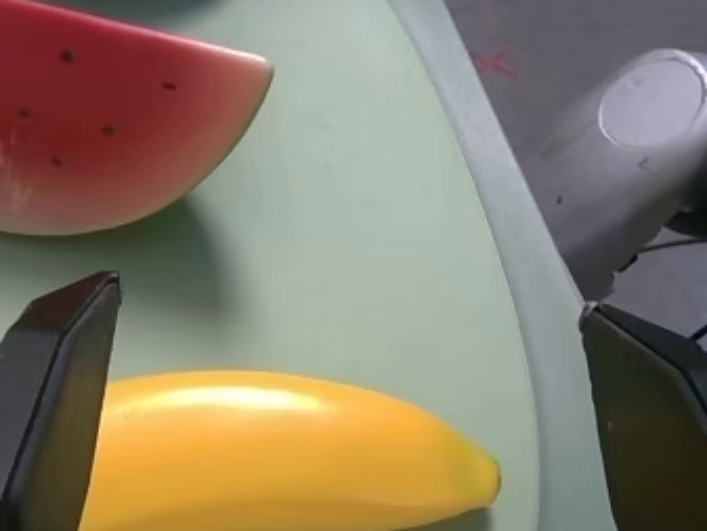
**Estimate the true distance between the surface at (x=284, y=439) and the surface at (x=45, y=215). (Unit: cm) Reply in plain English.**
The actual distance between the surface at (x=284, y=439) and the surface at (x=45, y=215) is close to 9.1 cm.

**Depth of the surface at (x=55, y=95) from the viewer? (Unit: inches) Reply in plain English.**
Relative to the camera, the surface at (x=55, y=95) sits at a depth of 7.5 in.

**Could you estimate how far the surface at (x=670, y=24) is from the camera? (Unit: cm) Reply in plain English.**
The surface at (x=670, y=24) lies at roughly 153.0 cm from the camera.

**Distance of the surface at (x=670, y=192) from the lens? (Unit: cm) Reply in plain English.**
From the lens, the surface at (x=670, y=192) is about 46.6 cm away.

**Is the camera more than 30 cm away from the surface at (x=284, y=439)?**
no

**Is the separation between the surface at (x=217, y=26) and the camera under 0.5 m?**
yes

